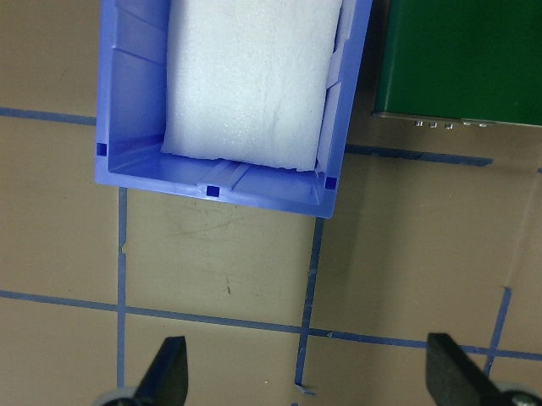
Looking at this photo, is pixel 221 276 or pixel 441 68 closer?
pixel 441 68

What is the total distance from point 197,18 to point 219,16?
0.023m

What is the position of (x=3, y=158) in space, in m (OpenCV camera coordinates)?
(-0.338, -0.055, 0.485)

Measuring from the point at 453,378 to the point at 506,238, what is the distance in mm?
424

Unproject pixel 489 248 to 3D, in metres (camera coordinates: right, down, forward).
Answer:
(0.258, 0.056, 0.483)

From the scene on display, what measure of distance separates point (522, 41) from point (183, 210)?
1.302 ft

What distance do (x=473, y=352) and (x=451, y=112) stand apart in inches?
13.07

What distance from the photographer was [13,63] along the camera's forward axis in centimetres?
45.4

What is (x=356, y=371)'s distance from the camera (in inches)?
21.22

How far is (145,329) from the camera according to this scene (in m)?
0.538

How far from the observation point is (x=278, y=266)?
504mm

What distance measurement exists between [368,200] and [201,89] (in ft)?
0.753

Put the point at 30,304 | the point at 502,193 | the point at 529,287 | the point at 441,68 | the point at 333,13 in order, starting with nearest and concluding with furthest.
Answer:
the point at 441,68 < the point at 333,13 < the point at 502,193 < the point at 529,287 < the point at 30,304

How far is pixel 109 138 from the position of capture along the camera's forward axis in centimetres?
33.1

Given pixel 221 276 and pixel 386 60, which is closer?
pixel 386 60

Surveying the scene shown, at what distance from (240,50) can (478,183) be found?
309 mm

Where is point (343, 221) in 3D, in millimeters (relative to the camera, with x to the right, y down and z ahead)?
(79, 22, 483)

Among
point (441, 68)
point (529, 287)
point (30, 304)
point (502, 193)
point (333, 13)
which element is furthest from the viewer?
point (30, 304)

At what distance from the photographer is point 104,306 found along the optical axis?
0.533 meters

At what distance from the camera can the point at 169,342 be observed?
133mm

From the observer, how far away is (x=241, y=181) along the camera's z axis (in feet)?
1.213

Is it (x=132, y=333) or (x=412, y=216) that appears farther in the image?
(x=132, y=333)

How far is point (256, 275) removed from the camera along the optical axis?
1.668ft
